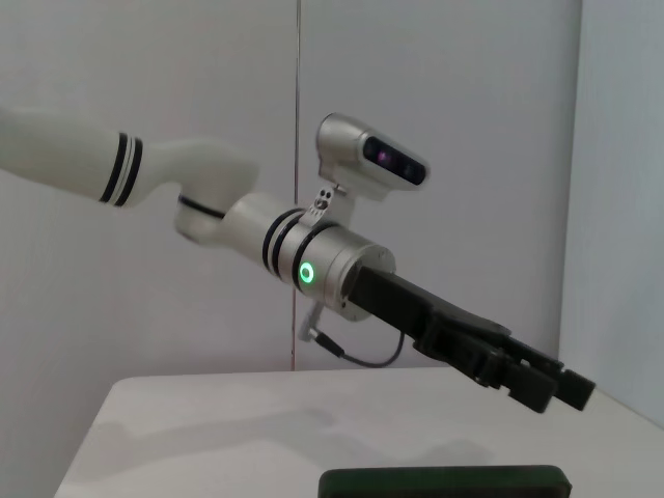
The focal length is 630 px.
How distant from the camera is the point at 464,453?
60.6 centimetres

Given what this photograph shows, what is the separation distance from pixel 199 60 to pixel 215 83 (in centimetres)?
3.1

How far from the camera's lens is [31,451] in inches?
31.31

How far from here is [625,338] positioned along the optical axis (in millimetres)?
726

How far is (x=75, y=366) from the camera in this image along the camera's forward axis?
78.5cm

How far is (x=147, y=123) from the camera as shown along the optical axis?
2.463 ft

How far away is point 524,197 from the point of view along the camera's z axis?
841mm

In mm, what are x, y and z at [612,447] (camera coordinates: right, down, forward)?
(273, 196, 632)

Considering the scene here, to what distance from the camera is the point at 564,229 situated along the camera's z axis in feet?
2.80

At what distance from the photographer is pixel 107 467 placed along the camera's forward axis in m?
0.55

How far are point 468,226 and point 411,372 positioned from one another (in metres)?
0.21

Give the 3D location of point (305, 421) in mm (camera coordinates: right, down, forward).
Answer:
(-35, 179, 662)

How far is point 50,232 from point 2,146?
36.3cm

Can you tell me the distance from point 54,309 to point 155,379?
0.15 m

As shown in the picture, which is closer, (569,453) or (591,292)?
(569,453)

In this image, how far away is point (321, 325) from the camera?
32.71 inches

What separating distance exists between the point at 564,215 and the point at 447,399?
0.30m

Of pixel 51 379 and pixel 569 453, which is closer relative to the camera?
pixel 569 453

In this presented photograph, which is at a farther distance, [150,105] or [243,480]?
[150,105]

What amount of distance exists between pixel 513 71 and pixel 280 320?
0.44 m

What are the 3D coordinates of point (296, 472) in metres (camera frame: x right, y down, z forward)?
(-0.037, 0.194, 0.554)
